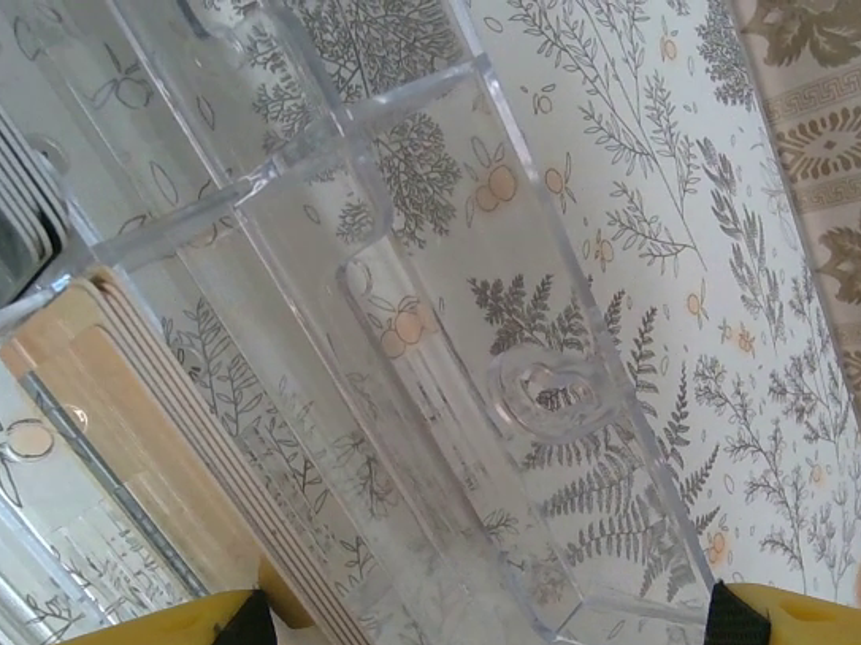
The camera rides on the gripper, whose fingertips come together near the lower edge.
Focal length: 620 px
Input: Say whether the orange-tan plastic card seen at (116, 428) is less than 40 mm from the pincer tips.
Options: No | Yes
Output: No
